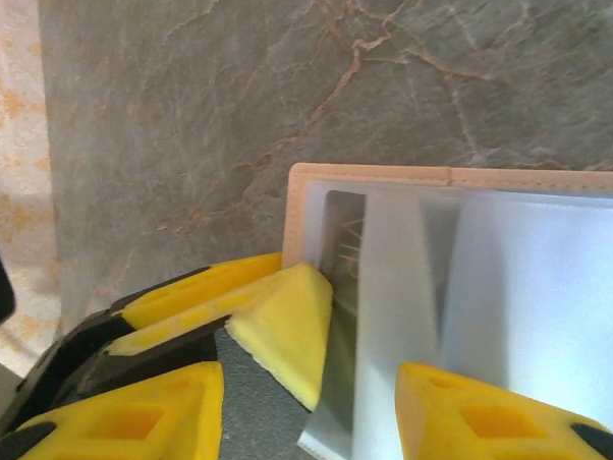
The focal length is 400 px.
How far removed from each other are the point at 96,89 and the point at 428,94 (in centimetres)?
29.4

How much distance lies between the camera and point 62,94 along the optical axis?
38.5 cm

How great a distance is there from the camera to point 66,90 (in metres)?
0.375

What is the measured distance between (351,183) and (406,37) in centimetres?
4.5

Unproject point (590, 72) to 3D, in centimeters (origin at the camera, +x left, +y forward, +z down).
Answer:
(-5.9, 8.2, -3.3)

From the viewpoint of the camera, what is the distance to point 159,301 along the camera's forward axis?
0.139 m

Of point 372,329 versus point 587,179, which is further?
point 372,329

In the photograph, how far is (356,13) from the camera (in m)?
0.124

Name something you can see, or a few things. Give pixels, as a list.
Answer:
- clear sleeve (387, 296)

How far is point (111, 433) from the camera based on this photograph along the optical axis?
0.071 meters

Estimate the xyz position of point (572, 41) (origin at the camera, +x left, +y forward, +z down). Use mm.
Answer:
(-57, 84, -40)

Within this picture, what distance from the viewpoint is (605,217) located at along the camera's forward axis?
0.079 metres

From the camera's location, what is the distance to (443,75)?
0.105 metres

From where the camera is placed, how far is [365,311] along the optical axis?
0.393ft

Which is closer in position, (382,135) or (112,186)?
(382,135)

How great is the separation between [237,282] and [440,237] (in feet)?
0.244

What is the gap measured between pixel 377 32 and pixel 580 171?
70 mm

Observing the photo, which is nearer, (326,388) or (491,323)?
(491,323)
